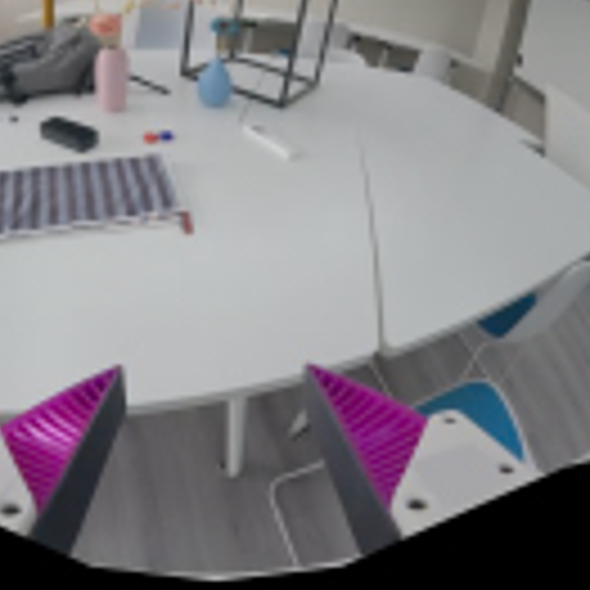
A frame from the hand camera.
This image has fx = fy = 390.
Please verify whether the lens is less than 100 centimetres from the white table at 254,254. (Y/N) Y.
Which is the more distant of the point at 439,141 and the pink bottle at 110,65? The point at 439,141.
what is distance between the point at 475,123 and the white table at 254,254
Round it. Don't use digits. One hundred thirty-seven centimetres.
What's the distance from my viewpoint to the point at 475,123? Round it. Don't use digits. One hundred forty-three centimetres.
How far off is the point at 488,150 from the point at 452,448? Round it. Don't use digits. One hundred thirty-nine centimetres.
